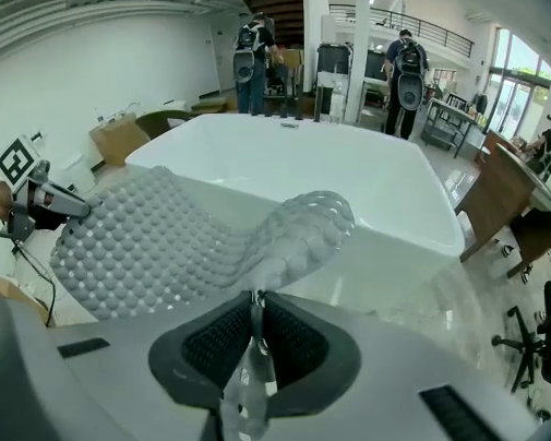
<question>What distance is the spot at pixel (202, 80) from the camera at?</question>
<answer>299.9 centimeters.</answer>
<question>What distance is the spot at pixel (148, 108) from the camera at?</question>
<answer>217.9 centimeters.</answer>
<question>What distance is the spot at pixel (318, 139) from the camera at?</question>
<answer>85.5 centimeters.</answer>
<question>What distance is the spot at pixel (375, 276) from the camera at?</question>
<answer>47.3 centimeters.</answer>
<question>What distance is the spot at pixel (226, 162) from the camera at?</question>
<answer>119.0 centimeters.</answer>
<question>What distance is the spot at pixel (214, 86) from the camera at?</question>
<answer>343.3 centimeters.</answer>
